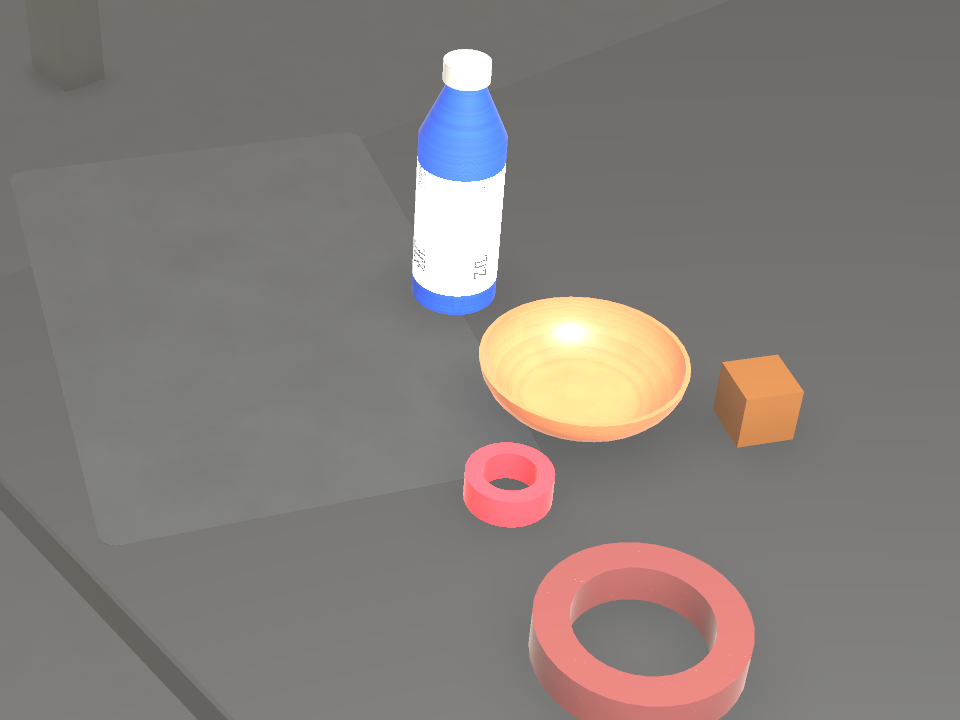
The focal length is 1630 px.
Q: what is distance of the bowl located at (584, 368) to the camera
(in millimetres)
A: Close to 1037 mm.
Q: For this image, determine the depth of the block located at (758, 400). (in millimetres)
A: Depth: 971 mm.
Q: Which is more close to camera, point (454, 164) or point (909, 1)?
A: Point (454, 164).
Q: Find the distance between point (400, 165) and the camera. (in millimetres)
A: 1229 mm.
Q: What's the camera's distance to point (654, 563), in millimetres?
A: 872 mm, roughly.
